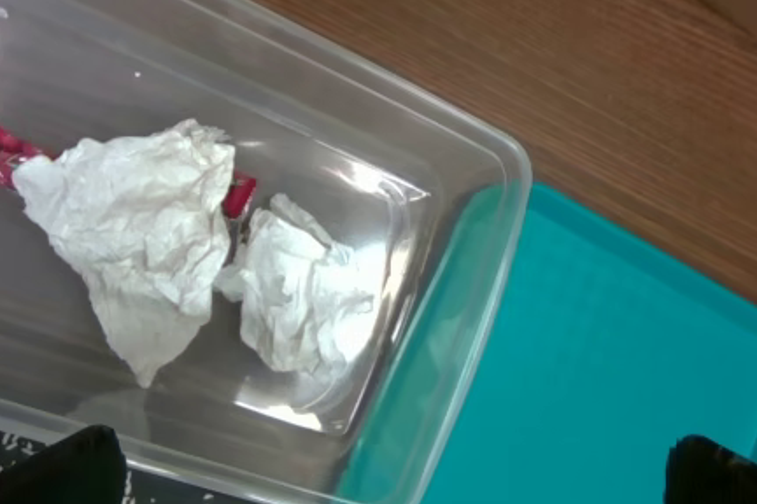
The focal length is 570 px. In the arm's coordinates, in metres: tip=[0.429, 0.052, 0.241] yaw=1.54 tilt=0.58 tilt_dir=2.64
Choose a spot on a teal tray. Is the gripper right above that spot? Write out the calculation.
Teal tray: at (635, 359)
Where the gripper would land: (276, 341)
Offset right in the picture ≈ 0.252 m
Offset up in the picture ≈ -0.020 m
Picture right, in the arm's axes = (cos(yaw), sin(yaw)) = (cos(1.54), sin(1.54)) = (0.031, 1.000)
Picture up, in the arm's axes = (-sin(yaw), cos(yaw)) = (-1.000, 0.031)
Move = offset right · picture right + offset up · picture up = 0.252 · (0.031, 1.000) + (-0.020) · (-1.000, 0.031) = (0.028, 0.251) m
Goal = tip + move = (0.429, 0.052) + (0.028, 0.251) = (0.457, 0.303) m
Distance to move = √(0.028² + 0.251²) = 0.253 m
Lined up (within 0.02 m)? 0.253 ≥ 0.02, so no
